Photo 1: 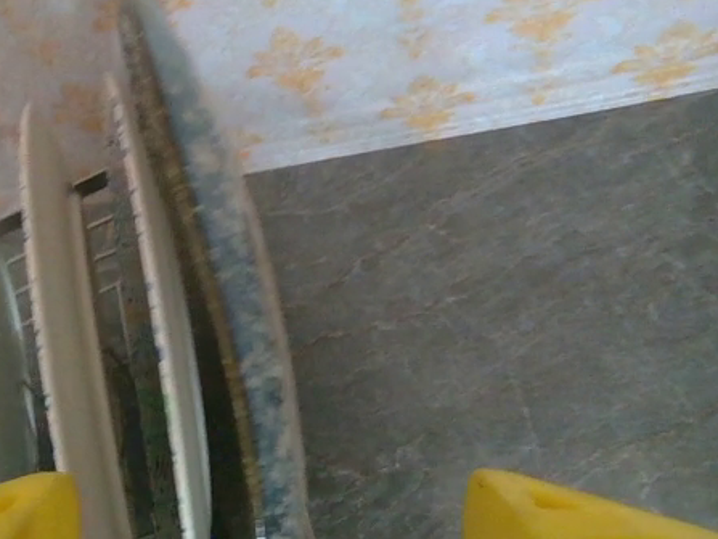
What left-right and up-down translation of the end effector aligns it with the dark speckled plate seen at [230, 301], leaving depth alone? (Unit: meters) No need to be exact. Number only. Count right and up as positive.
-0.01, 0.00

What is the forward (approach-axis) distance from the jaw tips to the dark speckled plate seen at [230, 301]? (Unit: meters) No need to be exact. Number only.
0.05

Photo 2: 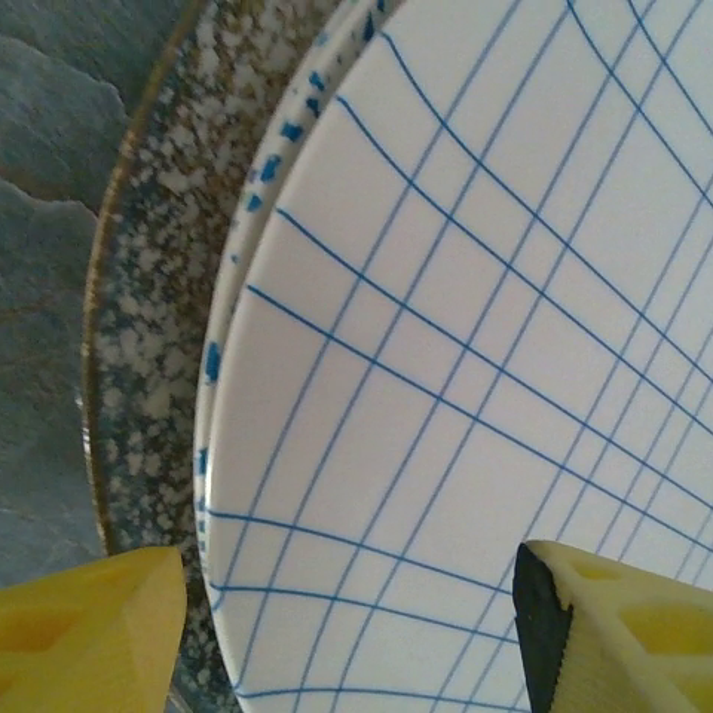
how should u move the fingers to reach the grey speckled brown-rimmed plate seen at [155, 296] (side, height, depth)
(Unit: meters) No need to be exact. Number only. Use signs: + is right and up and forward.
-0.03, 0.04, 0.02

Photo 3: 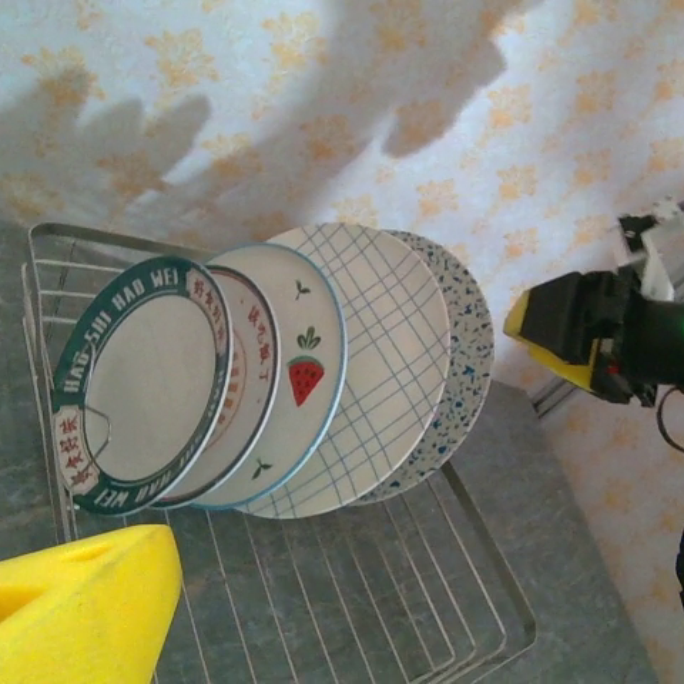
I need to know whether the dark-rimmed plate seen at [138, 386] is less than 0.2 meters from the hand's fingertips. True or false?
false

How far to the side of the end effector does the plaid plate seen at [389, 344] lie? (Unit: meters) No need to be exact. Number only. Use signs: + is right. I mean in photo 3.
-0.03

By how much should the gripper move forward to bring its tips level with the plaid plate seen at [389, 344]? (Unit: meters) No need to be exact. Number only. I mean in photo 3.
0.33

